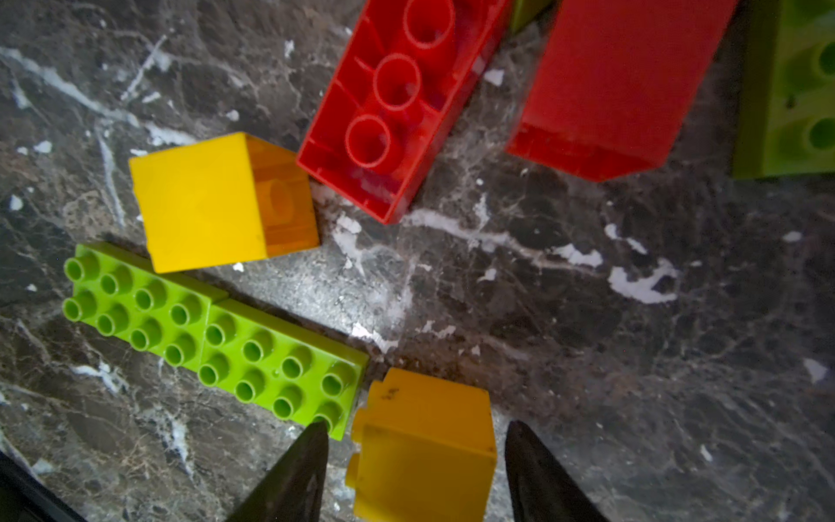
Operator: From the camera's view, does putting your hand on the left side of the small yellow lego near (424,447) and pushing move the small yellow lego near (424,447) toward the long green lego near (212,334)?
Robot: no
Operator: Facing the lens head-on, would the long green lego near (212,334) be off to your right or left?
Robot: right
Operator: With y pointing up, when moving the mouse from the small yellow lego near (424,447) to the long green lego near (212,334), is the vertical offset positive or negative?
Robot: positive
